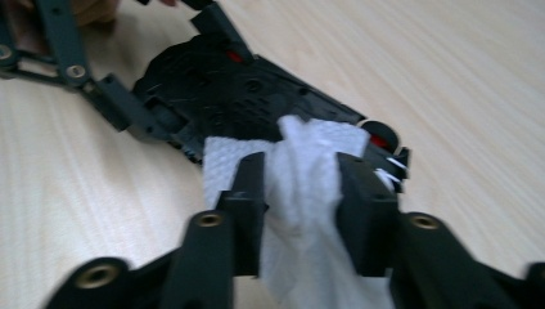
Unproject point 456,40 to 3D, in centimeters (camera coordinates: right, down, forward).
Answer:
(16.5, -10.2, 24.5)

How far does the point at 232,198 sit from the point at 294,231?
1.10 inches

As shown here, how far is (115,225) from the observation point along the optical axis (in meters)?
0.136

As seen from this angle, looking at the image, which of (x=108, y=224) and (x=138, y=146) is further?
(x=138, y=146)

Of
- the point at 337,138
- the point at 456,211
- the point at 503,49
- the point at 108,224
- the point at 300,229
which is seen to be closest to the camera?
the point at 300,229

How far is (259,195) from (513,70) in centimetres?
27.1

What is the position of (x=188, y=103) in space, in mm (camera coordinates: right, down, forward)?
(-41, -26, 138)

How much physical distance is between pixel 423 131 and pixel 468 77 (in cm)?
7.9

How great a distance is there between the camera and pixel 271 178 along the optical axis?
0.098 meters

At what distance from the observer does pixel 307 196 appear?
0.298 feet

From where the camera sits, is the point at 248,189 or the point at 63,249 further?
the point at 63,249

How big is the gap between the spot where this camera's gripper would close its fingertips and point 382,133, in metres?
0.046

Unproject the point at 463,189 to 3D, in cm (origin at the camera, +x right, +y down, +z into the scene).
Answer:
(11.5, 2.1, 16.6)

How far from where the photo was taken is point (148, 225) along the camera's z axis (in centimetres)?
13.7

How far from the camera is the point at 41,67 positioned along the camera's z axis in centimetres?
11.4

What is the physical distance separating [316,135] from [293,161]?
16 mm

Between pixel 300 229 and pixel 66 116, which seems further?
pixel 66 116

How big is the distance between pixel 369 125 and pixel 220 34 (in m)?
0.099

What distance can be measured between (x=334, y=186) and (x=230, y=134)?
57 millimetres

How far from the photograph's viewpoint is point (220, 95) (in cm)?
14.1

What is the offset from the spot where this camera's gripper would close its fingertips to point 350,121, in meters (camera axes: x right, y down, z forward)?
(0.027, -0.024, 0.014)

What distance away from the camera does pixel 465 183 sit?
0.169 m

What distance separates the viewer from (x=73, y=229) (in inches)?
5.22

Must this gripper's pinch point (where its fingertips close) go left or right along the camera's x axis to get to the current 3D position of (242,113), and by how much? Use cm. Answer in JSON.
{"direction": "left", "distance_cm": 2.3}

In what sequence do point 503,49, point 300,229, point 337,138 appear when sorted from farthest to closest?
point 503,49
point 337,138
point 300,229

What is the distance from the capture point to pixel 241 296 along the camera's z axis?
12.4 cm

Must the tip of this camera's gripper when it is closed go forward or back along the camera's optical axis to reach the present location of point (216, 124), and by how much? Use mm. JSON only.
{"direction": "forward", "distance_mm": 19}
